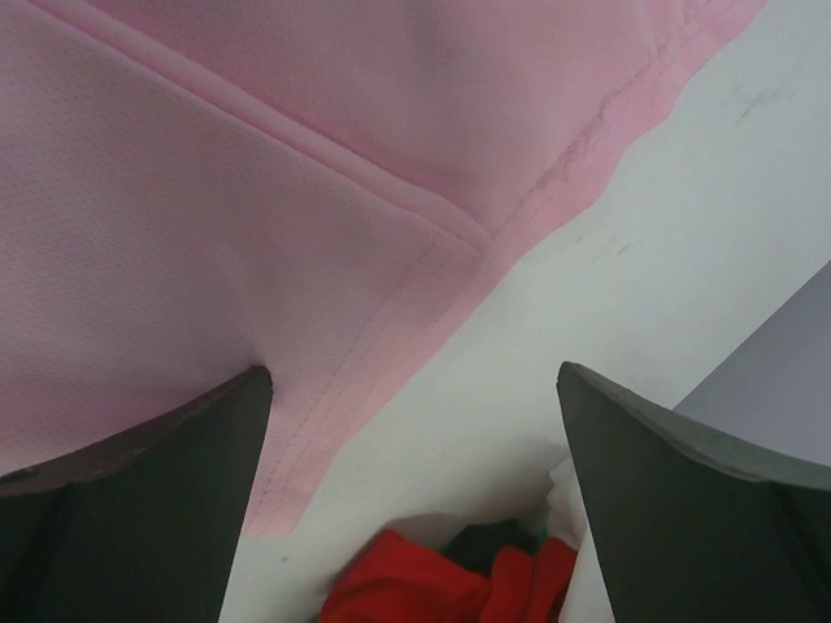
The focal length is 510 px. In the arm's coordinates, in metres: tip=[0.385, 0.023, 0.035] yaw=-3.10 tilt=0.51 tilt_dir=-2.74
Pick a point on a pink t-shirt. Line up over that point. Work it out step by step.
Pink t-shirt: pixel (292, 187)
Going straight down, the gripper lands at: (381, 336)
Gap right in the picture ≈ -0.020 m
Gap up in the picture ≈ 0.055 m
Picture right, in the arm's axes = (cos(yaw), sin(yaw)) = (cos(-3.10), sin(-3.10)) = (-0.999, -0.042)
Picture up, in the arm's axes = (-sin(yaw), cos(yaw)) = (0.042, -0.999)
Move = gap right × picture right + gap up × picture up = -0.020 × (-0.999, -0.042) + 0.055 × (0.042, -0.999) = (0.022, -0.054) m
Goal = tip + move = (0.385, 0.023) + (0.022, -0.054) = (0.407, -0.031) m
Distance to move = √(0.022² + (-0.054)²) = 0.058 m
Lined up to begin with (within 0.02 m)? 0.058 ≥ 0.02, so no
